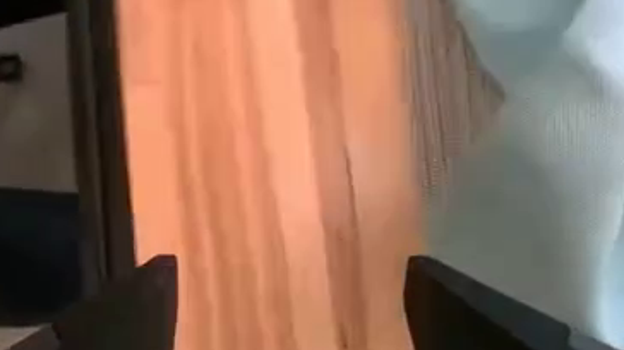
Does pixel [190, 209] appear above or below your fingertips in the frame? above
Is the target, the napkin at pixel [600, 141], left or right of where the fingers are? right
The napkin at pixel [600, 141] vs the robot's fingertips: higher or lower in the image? higher
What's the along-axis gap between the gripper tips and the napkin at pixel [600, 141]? ~0.03 meters
